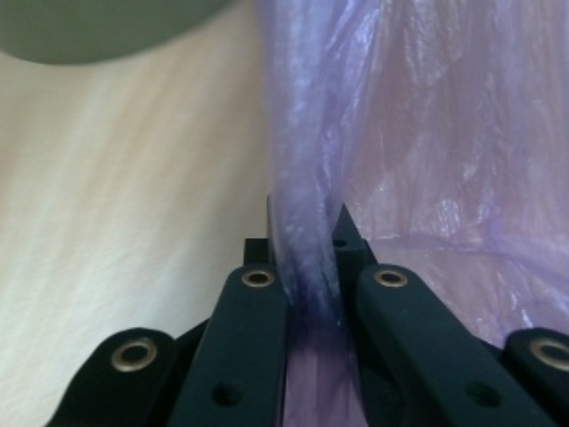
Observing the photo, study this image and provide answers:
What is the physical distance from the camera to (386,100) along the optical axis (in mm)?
135

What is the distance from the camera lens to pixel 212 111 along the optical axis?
138 mm

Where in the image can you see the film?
(312,258)

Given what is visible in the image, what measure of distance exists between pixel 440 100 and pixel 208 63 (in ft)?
0.281

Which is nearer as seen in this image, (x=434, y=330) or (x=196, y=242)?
(x=434, y=330)

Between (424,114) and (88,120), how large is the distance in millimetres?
121

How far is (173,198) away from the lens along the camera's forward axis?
0.416 ft

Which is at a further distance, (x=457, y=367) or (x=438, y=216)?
(x=438, y=216)

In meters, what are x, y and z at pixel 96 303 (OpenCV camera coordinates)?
(-0.058, 0.028, 0.117)

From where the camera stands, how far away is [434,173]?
0.123 m

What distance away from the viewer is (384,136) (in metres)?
0.127

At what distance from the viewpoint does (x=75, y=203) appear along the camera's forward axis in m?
0.128

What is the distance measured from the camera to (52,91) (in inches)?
5.74

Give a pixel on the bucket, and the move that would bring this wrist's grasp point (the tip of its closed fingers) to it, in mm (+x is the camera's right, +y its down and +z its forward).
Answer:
(80, 27), offset (-80, -76, 24)

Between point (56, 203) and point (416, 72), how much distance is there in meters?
0.137

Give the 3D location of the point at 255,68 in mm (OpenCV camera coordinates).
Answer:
(-11, -52, 137)

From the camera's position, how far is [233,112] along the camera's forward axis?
0.137 meters

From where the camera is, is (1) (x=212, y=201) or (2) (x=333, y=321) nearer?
(2) (x=333, y=321)

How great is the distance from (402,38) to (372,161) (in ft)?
0.198
